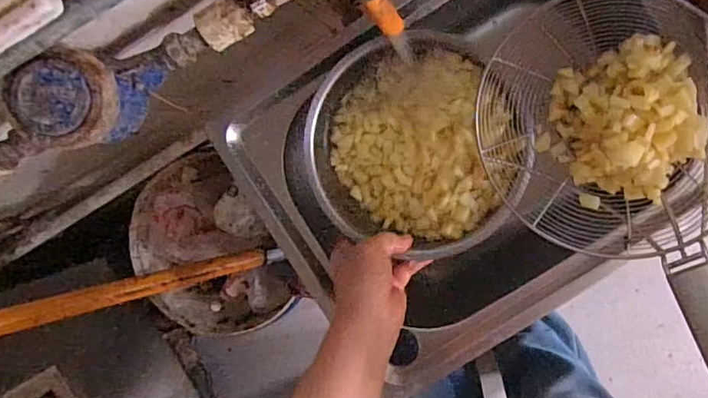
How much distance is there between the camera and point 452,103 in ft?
1.69

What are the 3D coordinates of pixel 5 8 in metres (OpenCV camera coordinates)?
(-0.238, -0.135, 0.395)

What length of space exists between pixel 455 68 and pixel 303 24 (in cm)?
28.6

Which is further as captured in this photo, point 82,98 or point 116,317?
point 116,317

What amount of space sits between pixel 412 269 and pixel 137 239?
1.914ft

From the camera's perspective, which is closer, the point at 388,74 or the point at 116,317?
the point at 388,74

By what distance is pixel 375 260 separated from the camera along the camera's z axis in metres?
0.49

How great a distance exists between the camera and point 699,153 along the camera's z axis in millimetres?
375

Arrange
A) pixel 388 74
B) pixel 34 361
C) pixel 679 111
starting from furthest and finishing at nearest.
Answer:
pixel 34 361
pixel 388 74
pixel 679 111

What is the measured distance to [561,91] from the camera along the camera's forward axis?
43.5 cm

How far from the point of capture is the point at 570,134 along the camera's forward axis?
0.44 metres

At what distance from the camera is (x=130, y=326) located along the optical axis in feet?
3.11

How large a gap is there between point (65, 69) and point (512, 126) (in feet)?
1.28

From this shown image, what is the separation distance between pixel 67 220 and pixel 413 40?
639 mm

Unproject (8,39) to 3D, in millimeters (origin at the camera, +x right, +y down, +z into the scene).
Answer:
(-236, -113, 396)

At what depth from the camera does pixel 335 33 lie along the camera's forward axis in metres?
0.71

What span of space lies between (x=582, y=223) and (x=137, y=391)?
75.7cm

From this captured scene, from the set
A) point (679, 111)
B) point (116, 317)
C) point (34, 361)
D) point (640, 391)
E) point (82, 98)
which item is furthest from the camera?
point (640, 391)

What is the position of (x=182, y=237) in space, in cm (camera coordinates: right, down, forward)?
(-27.6, 6.0, 92.8)

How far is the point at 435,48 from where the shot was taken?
0.51m

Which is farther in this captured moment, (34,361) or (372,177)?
(34,361)

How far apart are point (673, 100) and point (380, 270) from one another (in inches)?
11.30

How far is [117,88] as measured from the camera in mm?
483
